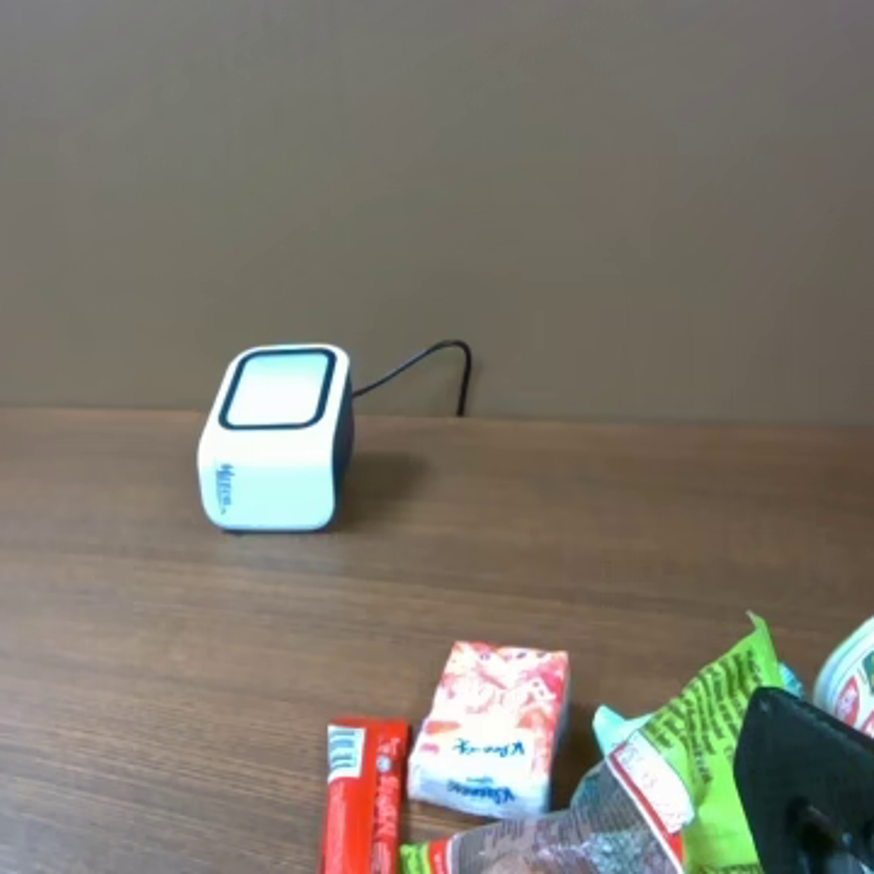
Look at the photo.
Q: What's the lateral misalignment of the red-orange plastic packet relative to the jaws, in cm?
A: 0.4cm to the right.
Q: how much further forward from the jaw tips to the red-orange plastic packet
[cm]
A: Approx. 17.2cm.
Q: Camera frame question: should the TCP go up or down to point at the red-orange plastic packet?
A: Down.
